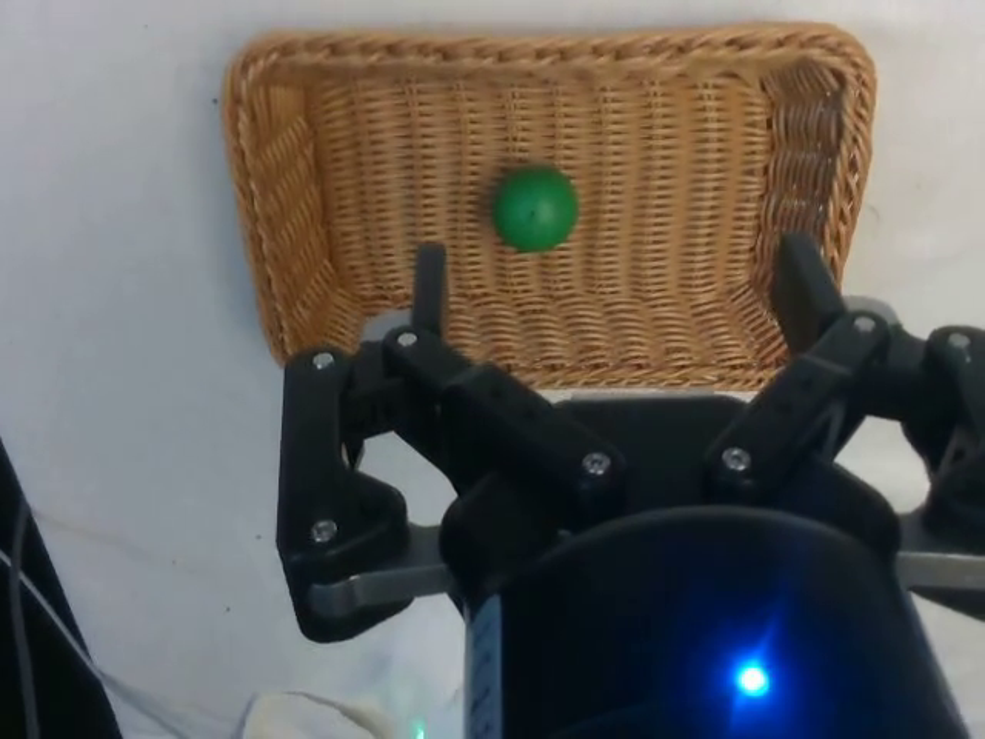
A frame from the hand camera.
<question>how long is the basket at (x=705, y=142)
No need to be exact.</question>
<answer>Probably 30 cm.</answer>
